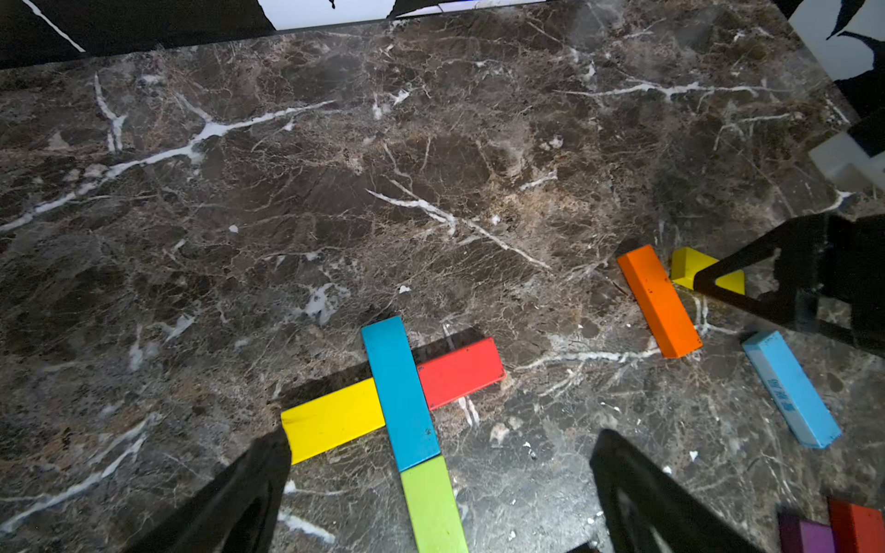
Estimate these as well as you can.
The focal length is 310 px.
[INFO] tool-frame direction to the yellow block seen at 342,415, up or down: down
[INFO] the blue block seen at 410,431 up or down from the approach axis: down
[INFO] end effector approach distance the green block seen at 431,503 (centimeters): 4.9
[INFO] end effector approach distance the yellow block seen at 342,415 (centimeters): 7.6
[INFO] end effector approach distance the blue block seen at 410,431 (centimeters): 7.4
